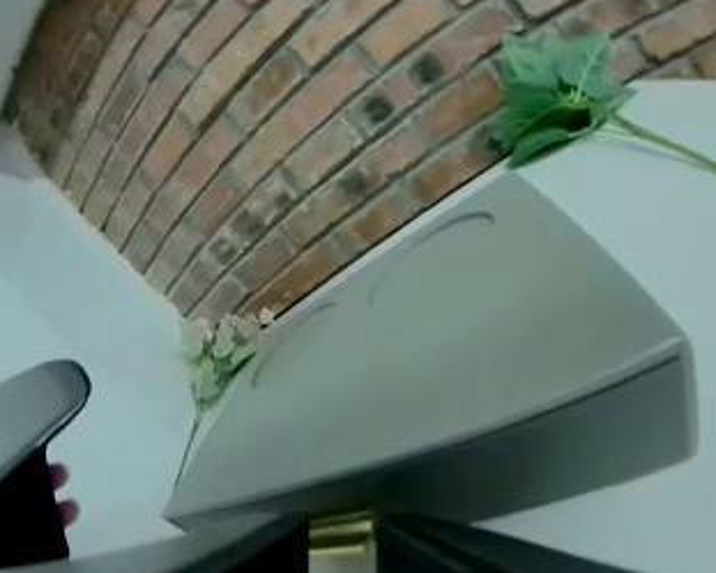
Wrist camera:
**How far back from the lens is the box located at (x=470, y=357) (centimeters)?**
Its depth is about 11 centimeters.

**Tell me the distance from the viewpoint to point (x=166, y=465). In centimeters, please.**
It's roughly 38 centimeters from the lens.

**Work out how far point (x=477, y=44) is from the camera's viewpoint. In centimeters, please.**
38 centimeters, roughly.

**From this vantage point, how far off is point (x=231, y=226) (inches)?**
About 21 inches from the camera.

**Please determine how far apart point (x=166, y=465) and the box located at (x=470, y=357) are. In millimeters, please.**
Around 454 millimeters, point to point.

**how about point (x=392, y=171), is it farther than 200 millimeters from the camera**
yes

